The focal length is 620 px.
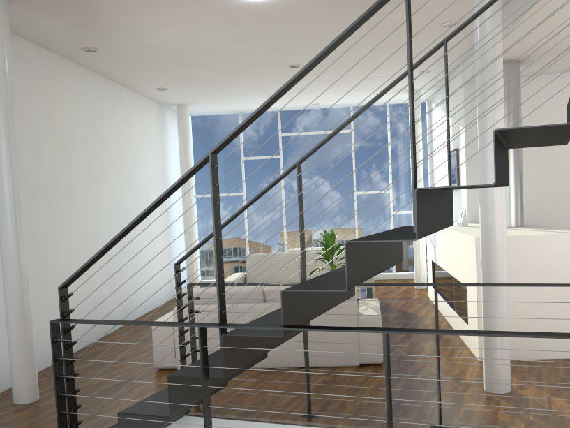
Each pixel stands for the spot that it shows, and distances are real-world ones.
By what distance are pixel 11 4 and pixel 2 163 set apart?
977mm

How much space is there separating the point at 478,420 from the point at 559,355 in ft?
4.47

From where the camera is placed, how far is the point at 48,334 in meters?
4.66

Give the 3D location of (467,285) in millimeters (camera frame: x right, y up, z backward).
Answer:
(860, -336, -2879)

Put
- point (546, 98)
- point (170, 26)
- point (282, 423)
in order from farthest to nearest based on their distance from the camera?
point (546, 98) → point (170, 26) → point (282, 423)

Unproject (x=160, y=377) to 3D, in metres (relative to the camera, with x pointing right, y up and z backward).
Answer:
(-0.84, -1.10, -4.16)

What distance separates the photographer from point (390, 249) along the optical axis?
2.69 metres

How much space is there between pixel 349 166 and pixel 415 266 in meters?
1.83

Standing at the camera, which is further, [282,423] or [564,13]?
[564,13]

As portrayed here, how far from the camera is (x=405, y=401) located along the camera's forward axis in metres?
3.37

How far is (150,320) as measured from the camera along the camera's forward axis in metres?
6.35

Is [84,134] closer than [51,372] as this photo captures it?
No

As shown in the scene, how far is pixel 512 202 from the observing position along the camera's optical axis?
5063 mm

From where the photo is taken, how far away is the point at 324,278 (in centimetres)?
242

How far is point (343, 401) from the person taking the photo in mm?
3434

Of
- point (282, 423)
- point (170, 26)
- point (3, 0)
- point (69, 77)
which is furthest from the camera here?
point (69, 77)

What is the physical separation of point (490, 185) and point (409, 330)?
52 centimetres

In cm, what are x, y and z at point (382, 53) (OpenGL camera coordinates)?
(86, 141, -551)

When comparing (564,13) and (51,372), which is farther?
(51,372)

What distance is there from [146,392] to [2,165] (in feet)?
5.27

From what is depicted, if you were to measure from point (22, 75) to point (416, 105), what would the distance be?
4.51m

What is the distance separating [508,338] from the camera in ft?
11.2

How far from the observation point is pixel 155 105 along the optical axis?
24.8ft
